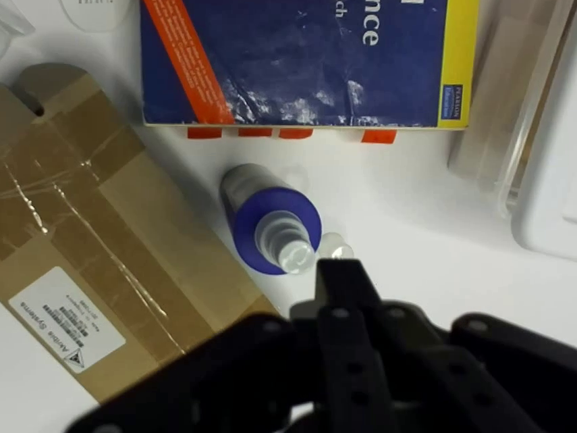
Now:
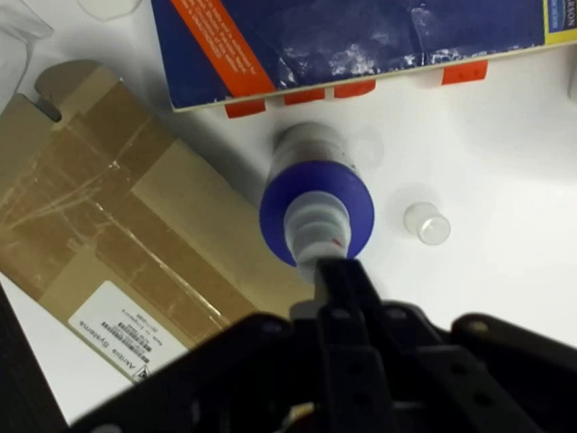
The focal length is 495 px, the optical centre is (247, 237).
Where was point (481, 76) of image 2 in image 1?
[390, 141]
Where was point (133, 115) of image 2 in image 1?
[110, 122]
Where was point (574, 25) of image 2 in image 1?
[458, 117]
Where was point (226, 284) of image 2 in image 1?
[169, 281]
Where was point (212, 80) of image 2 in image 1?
[183, 105]
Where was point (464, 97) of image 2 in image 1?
[376, 155]
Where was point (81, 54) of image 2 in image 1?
[61, 57]
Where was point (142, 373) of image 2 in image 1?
[74, 357]
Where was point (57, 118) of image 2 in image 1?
[40, 113]
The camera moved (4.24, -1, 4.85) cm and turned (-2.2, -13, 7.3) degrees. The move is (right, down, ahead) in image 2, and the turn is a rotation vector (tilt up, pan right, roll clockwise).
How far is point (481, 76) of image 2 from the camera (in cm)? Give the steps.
In image 1: (390, 141)
Lens distortion: small
With the camera's turn undone = (390, 141) rotated by (2.2, 13, -7.3) degrees = (508, 84)
Disparity in x = 508 - 481 = 27 px
Pixels from centre = 508 - 247 = 261 px
Depth = (focal length * move right - pixels from centre * move ahead) / disparity = (495 * 4.24 - 261 * 4.85) / 27 = (2098.8 - 1265.85) / 27 = 832.95 / 27 = 30.9 cm
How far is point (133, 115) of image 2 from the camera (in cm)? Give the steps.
In image 1: (110, 122)
Lens distortion: small
With the camera's turn undone = (110, 122) rotated by (2.2, 13, -7.3) degrees = (211, 117)
Disparity in x = 211 - 133 = 78 px
Pixels from centre = 211 - 247 = -36 px
Depth = (focal length * move right - pixels from centre * move ahead) / disparity = (495 * 4.24 - (-36) * 4.85) / 78 = (2098.8 - (-174.6)) / 78 = 2273.4 / 78 = 29.1 cm
